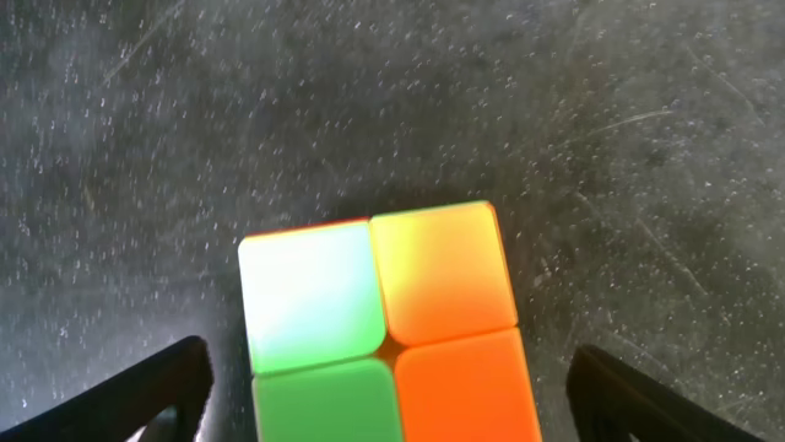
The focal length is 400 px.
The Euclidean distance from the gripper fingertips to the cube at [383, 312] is 28 millimeters.
